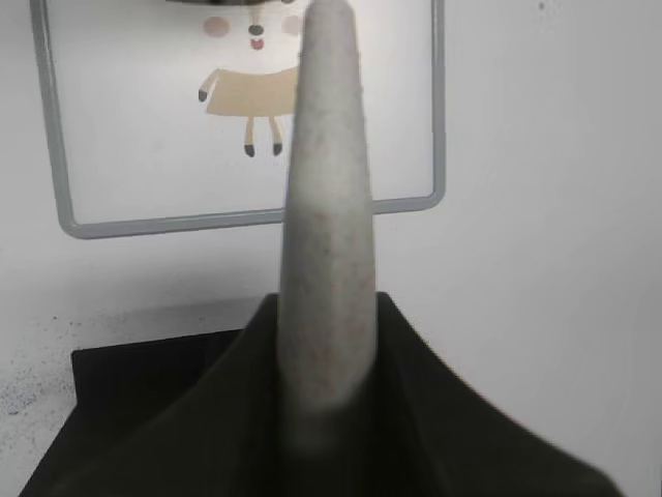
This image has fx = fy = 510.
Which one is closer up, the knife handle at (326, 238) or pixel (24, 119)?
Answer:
the knife handle at (326, 238)
